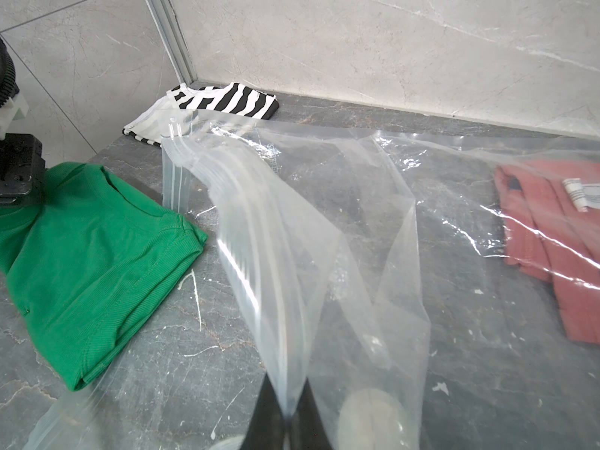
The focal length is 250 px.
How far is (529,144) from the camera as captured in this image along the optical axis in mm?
337

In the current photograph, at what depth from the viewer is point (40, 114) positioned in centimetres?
42.5

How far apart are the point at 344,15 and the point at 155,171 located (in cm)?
37.5

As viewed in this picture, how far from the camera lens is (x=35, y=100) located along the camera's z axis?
0.416 metres

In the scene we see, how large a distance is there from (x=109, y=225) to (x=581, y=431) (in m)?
0.464

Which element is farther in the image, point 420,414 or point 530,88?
point 530,88

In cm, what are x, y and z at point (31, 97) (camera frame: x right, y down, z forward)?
(-45.4, -20.1, 41.0)

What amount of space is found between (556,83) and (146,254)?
0.546m

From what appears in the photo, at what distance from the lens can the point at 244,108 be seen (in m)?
0.463

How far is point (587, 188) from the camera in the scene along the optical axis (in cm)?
28.2

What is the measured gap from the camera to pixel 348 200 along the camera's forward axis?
1.037 ft

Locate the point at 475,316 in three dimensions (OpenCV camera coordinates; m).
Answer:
(0.153, 0.075, 0.224)

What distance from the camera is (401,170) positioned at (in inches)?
13.30

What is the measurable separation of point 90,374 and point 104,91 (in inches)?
20.23

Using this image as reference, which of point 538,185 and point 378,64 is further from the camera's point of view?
point 378,64

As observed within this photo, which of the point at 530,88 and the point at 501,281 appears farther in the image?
the point at 530,88

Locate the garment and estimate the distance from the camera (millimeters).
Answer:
(99, 265), 272 millimeters

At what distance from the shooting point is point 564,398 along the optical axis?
18.7cm
